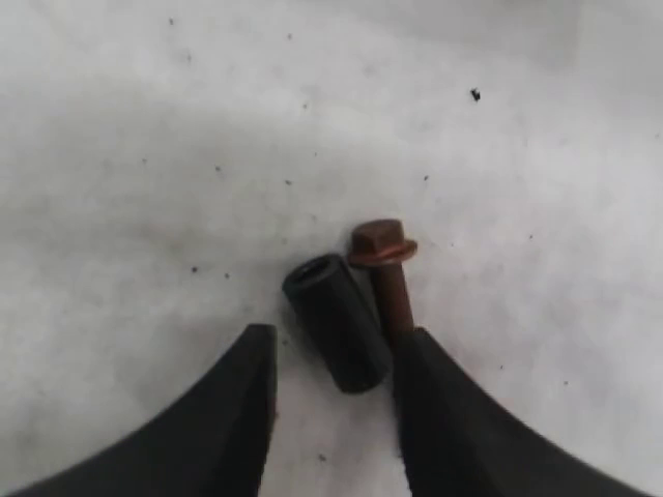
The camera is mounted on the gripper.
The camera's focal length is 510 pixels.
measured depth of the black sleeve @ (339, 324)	13.0 centimetres
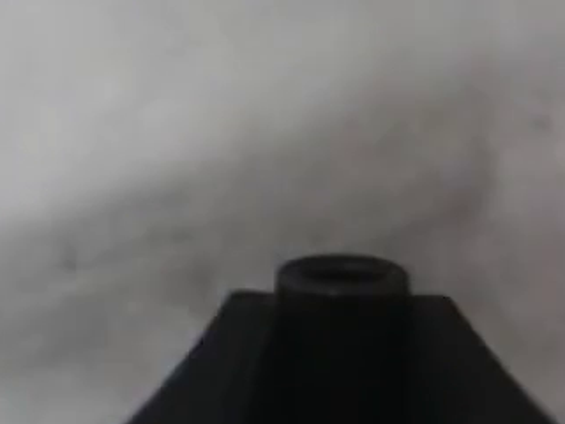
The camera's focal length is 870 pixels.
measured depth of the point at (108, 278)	13.4 centimetres
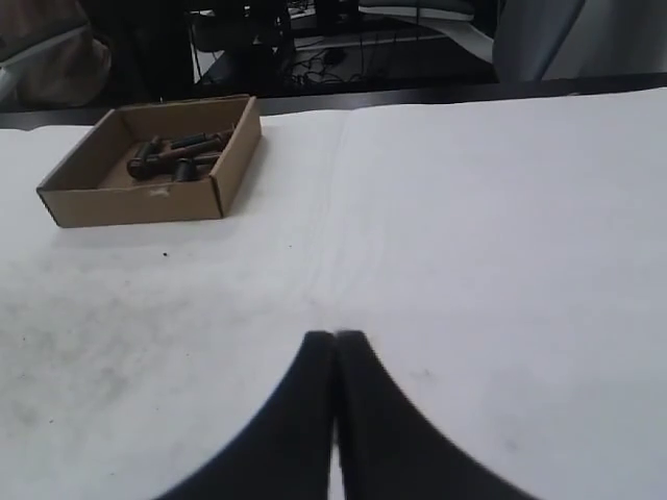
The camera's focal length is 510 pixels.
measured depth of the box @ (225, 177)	41.5 centimetres
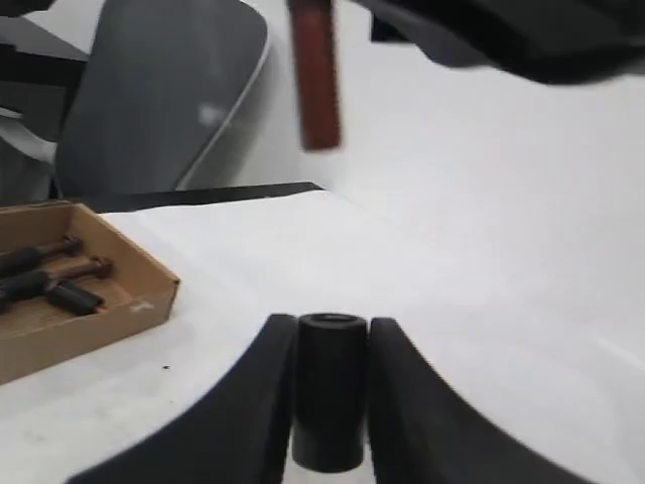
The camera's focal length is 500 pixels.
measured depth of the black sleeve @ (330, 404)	10.7 centimetres
